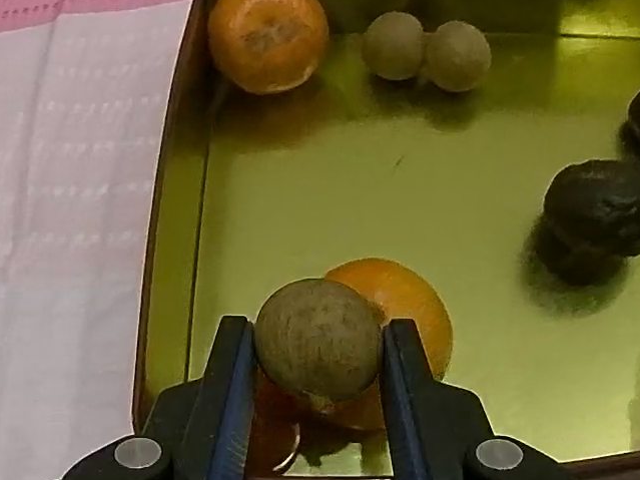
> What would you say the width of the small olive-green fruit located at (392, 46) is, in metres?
0.022m
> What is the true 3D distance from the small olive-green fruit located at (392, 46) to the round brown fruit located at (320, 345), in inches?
5.3in
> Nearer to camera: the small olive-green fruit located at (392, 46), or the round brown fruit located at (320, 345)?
the round brown fruit
